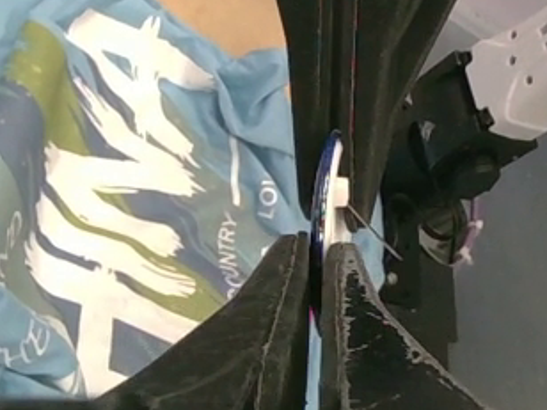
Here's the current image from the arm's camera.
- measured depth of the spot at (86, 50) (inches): 19.6
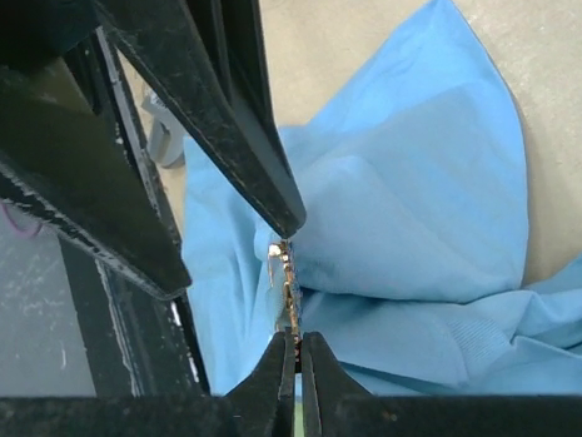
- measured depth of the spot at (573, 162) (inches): 11.2
